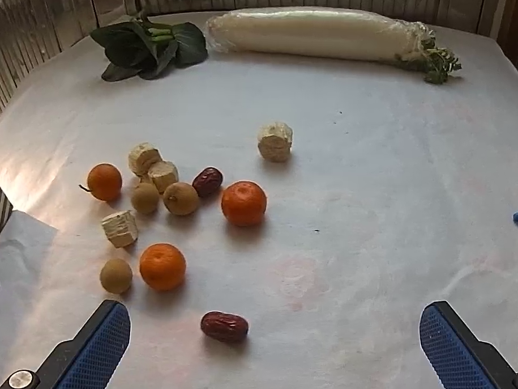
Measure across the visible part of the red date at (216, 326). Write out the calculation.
Real size ~ 2.9 cm
Edge pixels: (200, 323), (248, 333)
Size in the image = sqrt((248 - 200)**2 + (333 - 323)**2) = 49 px
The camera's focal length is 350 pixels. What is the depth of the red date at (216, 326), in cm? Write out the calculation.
Depth = focal length * real size / size in the image = 350 * 2.9 / 49 = 20.7 cm
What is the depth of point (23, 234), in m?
0.268
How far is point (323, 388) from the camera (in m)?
0.183
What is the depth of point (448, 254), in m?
0.237
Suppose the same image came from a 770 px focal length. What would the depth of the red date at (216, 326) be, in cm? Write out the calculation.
Depth = focal length * real size / size in the image = 770 * 2.9 / 49 = 45.6 cm
